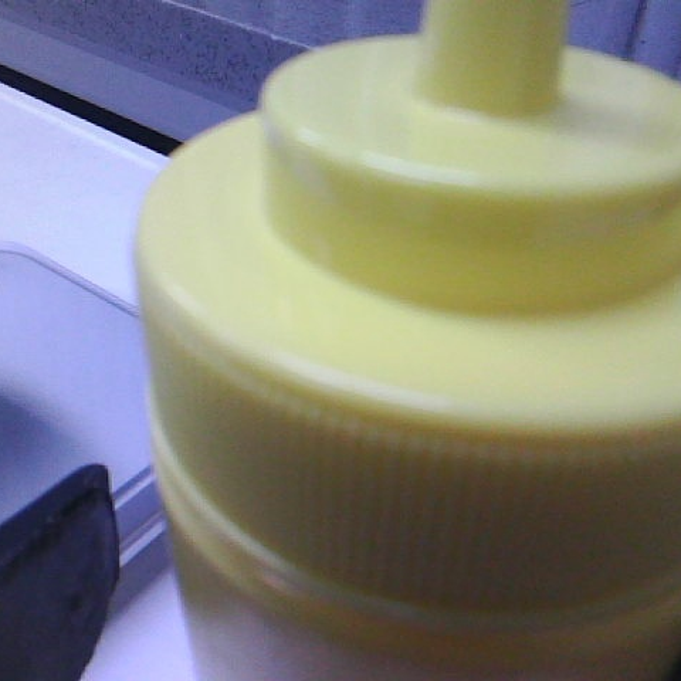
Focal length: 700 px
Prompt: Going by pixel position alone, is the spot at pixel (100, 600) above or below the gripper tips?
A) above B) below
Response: B

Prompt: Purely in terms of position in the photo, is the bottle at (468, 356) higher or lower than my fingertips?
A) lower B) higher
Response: B

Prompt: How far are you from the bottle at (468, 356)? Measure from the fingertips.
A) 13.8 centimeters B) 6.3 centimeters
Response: B

